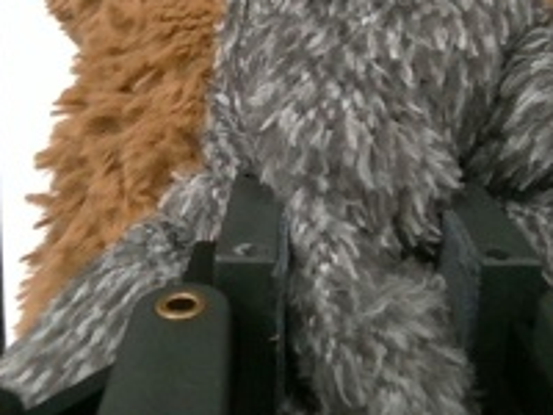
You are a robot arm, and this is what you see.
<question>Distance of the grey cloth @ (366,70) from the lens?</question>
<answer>9.2 centimetres</answer>
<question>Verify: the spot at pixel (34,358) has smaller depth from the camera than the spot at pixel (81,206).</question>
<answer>yes</answer>
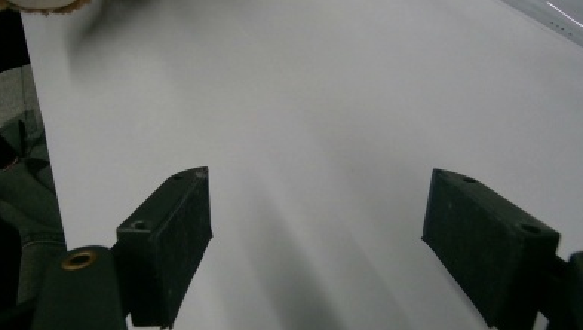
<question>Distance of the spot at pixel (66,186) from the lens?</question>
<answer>17.7 centimetres</answer>
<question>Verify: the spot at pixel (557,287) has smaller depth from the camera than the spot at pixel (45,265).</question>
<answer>yes</answer>
